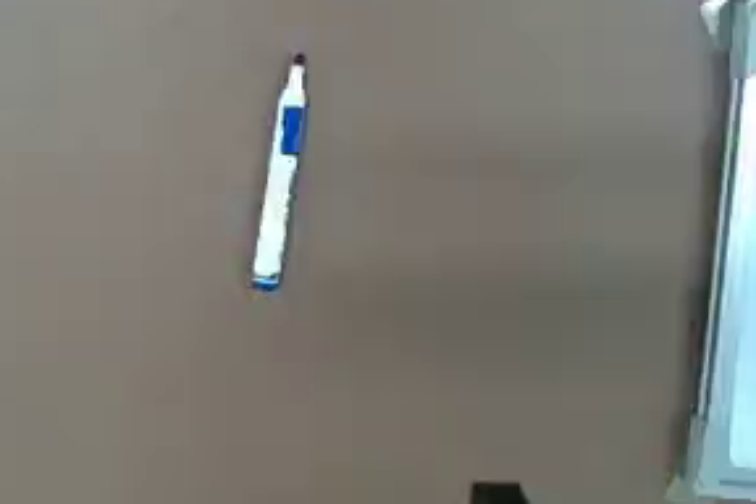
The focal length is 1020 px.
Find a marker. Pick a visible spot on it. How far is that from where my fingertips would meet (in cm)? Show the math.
Where the fingertips would meet: at (176, 497), depth ≈ 15.6 cm
Marker: at (279, 179), depth ≈ 59.1 cm
Ahead = object depth - fingertip depth = 59.1 - 15.6 = 43.5 cm
Right of the fingertips ≈ 3.7 cm
Down from the fingertips ≈ -4.3 cm
Total distance = √(ahead² + right² + down²) = √(43.5² + 3.7² + (-4.3)²) = 43.9 cm
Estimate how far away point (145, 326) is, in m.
0.607
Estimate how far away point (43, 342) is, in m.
0.607
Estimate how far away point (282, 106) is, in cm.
58.9
